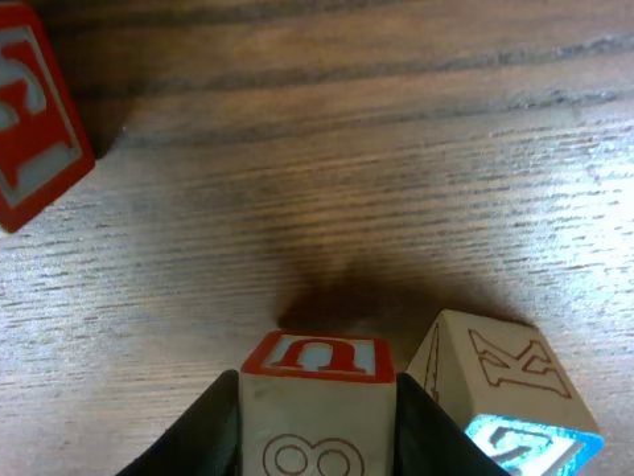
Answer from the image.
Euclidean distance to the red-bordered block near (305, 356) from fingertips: 11 mm
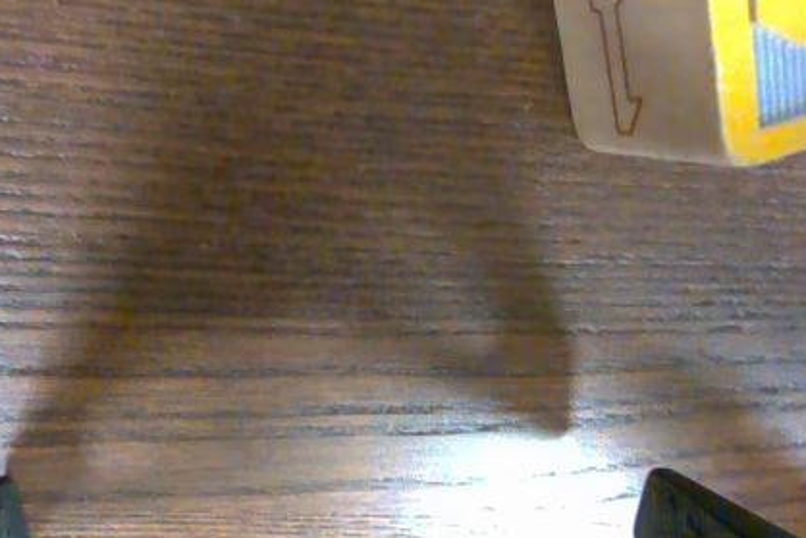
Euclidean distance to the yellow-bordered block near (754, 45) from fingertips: 80 mm
